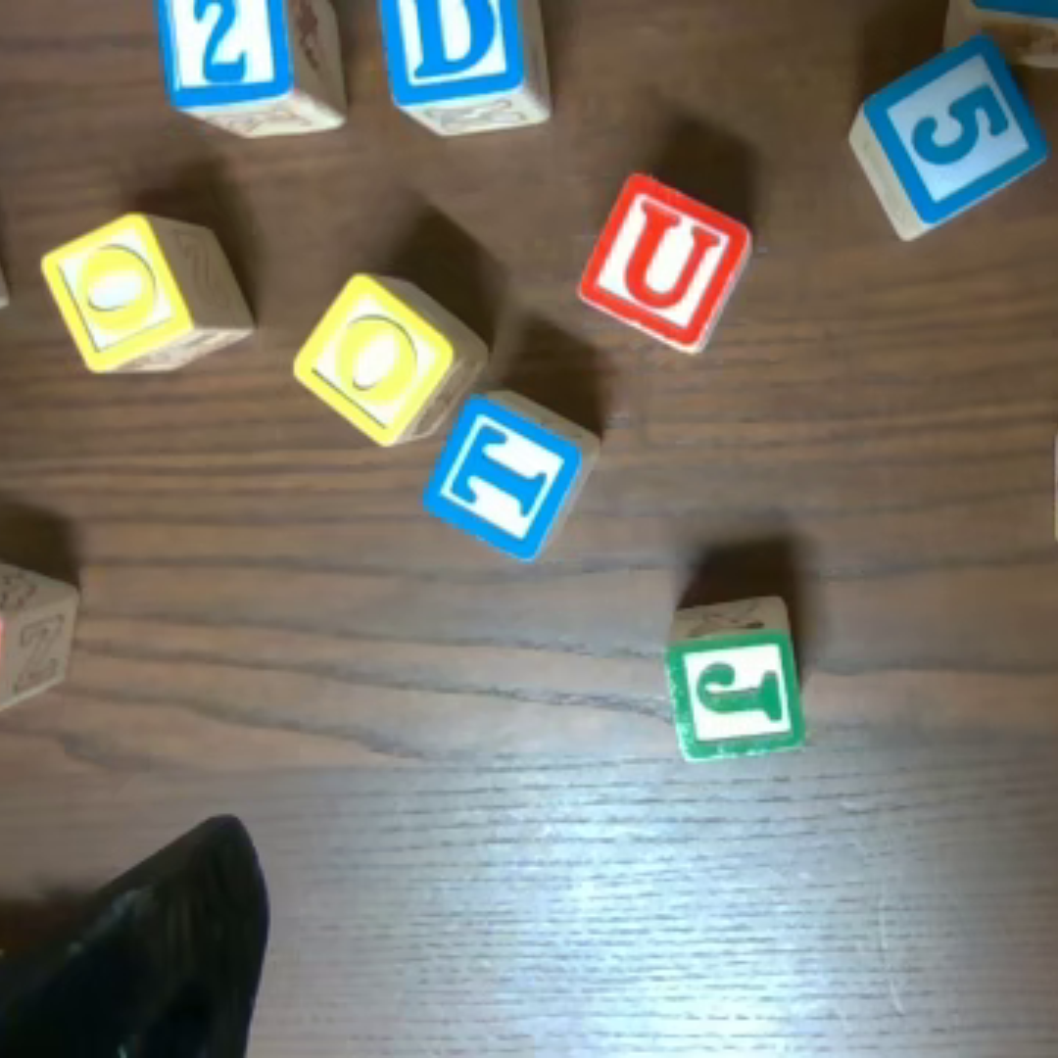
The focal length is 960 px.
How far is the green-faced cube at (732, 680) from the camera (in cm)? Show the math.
Actual size ≈ 3.6 cm
Opposite edges: (721, 606), (744, 754)
Size in pixels = √((744 − 721)² + (754 − 606)²) = 150 px
Depth = focal length × actual size ÷ size in pixels = 960 × 3.6 ÷ 150 = 23.0 cm
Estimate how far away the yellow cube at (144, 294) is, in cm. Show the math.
Actual size ≈ 3.9 cm
Opposite edges: (71, 328), (224, 259)
Size in pixels = √((224 − 71)² + (328 − 259)²) = 168 px
Depth = focal length × actual size ÷ size in pixels = 960 × 3.9 ÷ 168 = 22.3 cm
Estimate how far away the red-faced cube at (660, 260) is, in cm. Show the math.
Actual size ≈ 3.1 cm
Opposite edges: (603, 232), (729, 295)
Size in pixels = √((729 − 603)² + (295 − 232)²) = 141 px
Depth = focal length × actual size ÷ size in pixels = 960 × 3.1 ÷ 141 = 21.1 cm
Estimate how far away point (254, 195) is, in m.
0.246
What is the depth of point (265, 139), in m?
0.244
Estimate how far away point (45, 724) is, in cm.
27.9
